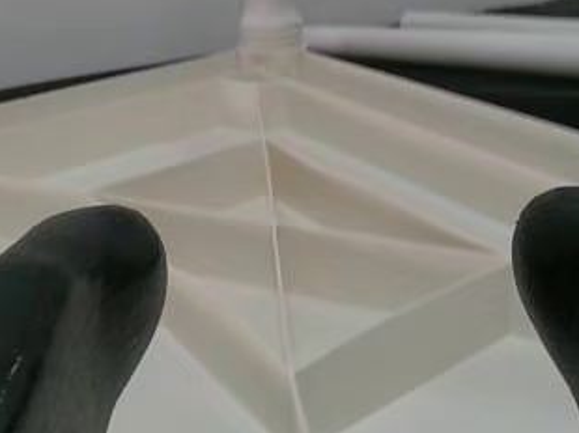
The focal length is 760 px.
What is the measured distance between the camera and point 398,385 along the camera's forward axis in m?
0.262

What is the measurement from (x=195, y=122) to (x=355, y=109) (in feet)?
0.337

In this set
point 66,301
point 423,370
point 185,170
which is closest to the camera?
point 66,301

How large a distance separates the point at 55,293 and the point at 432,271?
24.6 cm

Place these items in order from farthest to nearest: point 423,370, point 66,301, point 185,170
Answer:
point 185,170 → point 423,370 → point 66,301

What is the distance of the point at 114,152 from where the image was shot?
0.455 meters

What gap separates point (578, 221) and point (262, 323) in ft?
0.664

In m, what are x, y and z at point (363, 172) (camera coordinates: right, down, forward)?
(0.040, -0.024, 0.411)

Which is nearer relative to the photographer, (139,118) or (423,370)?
(423,370)

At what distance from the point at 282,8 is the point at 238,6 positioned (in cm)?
11.1

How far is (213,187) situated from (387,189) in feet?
0.294

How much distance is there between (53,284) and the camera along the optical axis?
0.074 m

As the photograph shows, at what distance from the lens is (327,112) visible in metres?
0.467

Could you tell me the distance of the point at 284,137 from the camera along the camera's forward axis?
46.0 cm

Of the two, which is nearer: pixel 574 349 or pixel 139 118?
pixel 574 349

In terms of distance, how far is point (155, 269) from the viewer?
99 millimetres

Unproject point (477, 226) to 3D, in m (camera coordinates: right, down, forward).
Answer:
(0.087, 0.004, 0.355)

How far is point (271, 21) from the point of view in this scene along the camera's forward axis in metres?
0.542

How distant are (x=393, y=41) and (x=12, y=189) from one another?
0.347 meters

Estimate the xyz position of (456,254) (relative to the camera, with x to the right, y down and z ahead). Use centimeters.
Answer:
(6.8, 1.5, 31.1)

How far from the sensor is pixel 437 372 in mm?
268

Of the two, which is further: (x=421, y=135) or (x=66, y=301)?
(x=421, y=135)

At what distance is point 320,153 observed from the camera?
43.9cm
